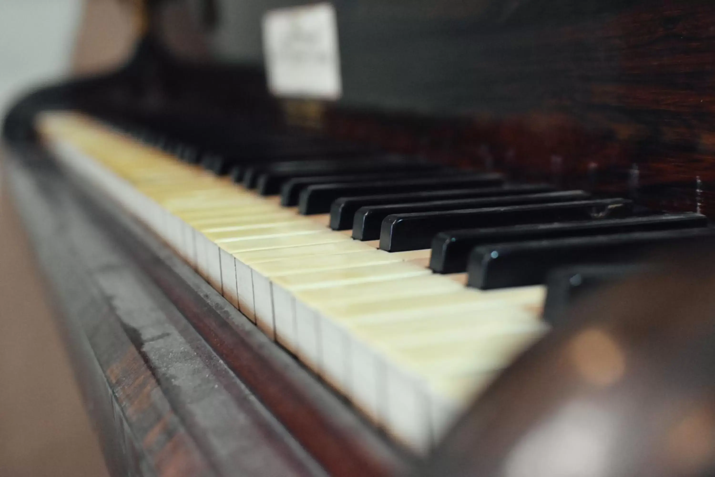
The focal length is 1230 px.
The picture puts the black key seen at [470, 239] at a depth of 35.8 centimeters.
